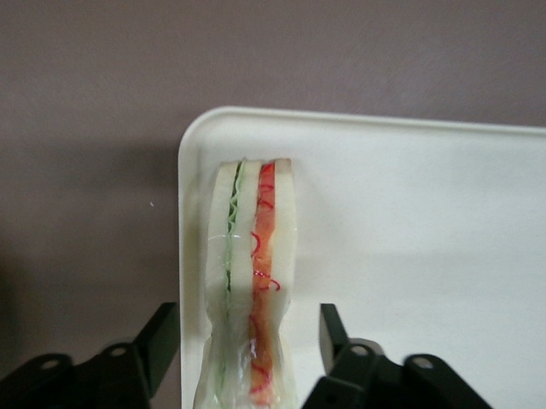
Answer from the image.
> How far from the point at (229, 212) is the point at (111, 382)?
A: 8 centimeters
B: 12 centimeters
B
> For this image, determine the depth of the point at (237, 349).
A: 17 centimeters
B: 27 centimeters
A
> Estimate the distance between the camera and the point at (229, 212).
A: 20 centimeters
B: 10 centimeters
A
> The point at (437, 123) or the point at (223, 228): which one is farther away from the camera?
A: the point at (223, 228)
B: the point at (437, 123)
B
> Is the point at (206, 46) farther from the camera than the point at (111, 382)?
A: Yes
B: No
A
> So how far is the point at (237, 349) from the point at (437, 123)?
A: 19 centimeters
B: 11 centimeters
A
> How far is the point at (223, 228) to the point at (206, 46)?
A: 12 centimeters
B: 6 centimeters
A
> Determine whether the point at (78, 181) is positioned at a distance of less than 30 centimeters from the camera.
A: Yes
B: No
A
